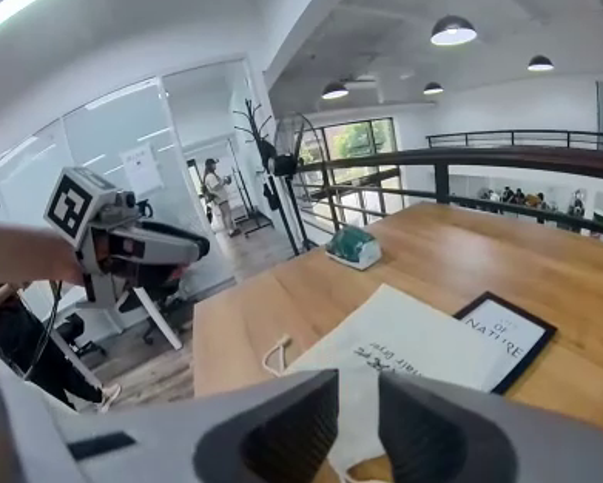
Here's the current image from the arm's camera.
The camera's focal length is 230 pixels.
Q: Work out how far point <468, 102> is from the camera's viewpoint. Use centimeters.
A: Around 501.2 centimeters.
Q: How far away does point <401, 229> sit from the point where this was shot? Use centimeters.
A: Around 75.1 centimeters.
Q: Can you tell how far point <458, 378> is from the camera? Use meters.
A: Around 0.227 meters.
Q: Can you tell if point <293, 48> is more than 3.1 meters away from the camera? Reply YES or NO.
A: NO.
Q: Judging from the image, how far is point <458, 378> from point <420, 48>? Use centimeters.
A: Around 679.1 centimeters.
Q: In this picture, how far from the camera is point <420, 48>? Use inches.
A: Around 167.8 inches.
